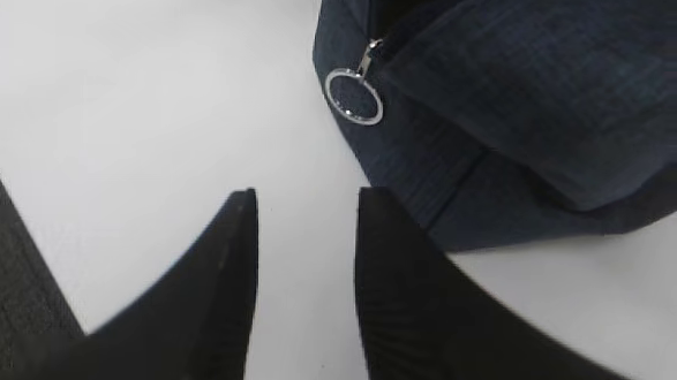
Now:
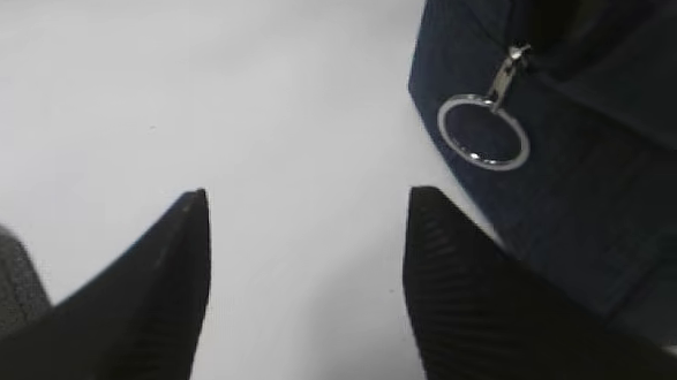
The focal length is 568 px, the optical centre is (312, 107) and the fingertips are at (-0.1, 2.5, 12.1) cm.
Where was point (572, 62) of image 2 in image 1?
[396, 64]
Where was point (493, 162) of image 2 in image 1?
[360, 118]
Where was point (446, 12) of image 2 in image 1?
[335, 8]
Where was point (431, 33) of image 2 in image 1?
[326, 22]
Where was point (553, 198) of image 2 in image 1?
[395, 145]
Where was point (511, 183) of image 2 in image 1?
[373, 134]
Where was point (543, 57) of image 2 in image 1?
[391, 54]
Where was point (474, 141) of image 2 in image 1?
[349, 102]
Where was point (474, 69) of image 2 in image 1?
[351, 50]
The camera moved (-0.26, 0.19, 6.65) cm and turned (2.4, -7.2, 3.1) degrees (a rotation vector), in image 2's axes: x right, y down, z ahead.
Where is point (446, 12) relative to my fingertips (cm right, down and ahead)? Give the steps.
In image 1: (335, 8)
Lens distortion: small
Without the rotation = (335, 8) rotated by (-2.4, 7.2, -3.1) degrees = (402, 28)
Shift in x = 402 - 446 = -44 px
Pixels from centre = 402 - 312 = 90 px
Depth = (focal length * move right - pixels from centre * move ahead) / shift = (568 * (-0.26) - 90 * 6.65) / (-44) = (-147.68 - 598.5) / (-44) = -746.18 / (-44) = 17.0 cm
Right of the camera = (x - centre x) * depth / focal length = (446 - 312) * 17.0 / 568 = 4.0 cm
Down from the camera = (y - centre y) * depth / focal length = (12 - 107) * 17.0 / 568 = -2.8 cm
From the fingertips = (right, down, depth) - fingertips = (4.0, -2.8, 17.0) - (-0.1, 2.5, 12.1) = (4.1, -5.3, 4.9) cm
Would the fingertips close on that exact spot? no
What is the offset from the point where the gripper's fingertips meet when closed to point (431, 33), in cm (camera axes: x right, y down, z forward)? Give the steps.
In image 1: (326, 22)
Lens distortion: small
Without the rotation = (326, 22) rotated by (-2.4, 7.2, -3.1) degrees = (394, 43)
Shift in x = 394 - 431 = -37 px
Pixels from centre = 394 - 312 = 82 px
Depth = (focal length * move right - pixels from centre * move ahead) / shift = (568 * (-0.26) - 82 * 6.65) / (-37) = (-147.68 - 545.3) / (-37) = -692.98 / (-37) = 18.7 cm
Right of the camera = (x - centre x) * depth / focal length = (431 - 312) * 18.7 / 568 = 3.9 cm
Down from the camera = (y - centre y) * depth / focal length = (33 - 107) * 18.7 / 568 = -2.4 cm
From the fingertips = (right, down, depth) - fingertips = (3.9, -2.4, 18.7) - (-0.1, 2.5, 12.1) = (4.0, -4.9, 6.6) cm
Would the fingertips close on that exact spot? no
